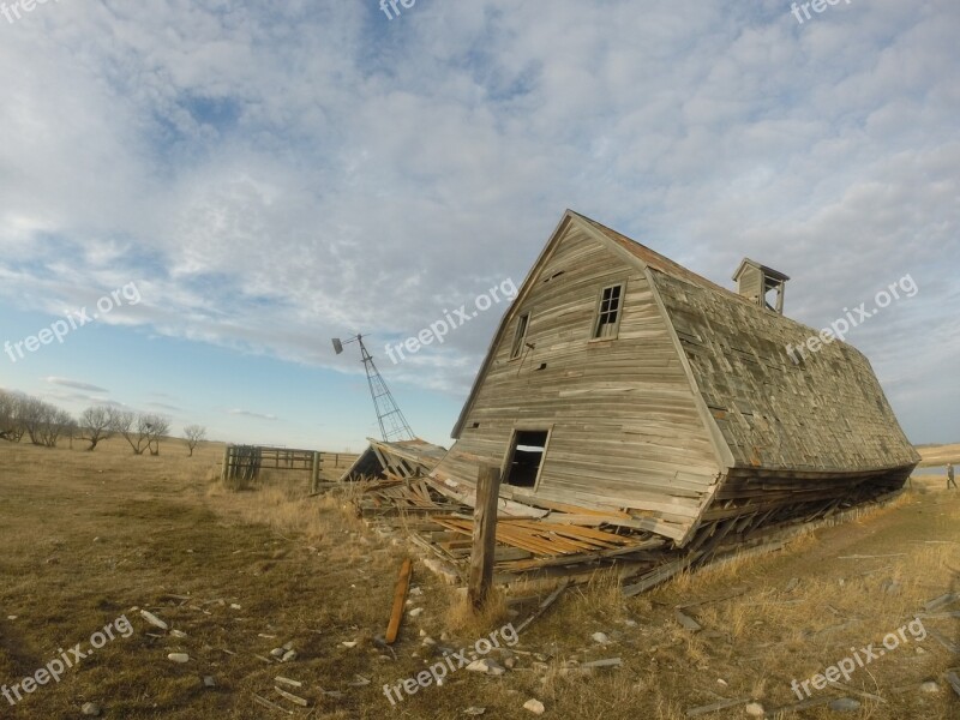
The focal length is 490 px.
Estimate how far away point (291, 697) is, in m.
4.49
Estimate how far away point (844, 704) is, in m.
4.67
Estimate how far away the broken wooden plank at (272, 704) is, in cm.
439.8
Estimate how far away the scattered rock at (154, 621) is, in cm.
600.0
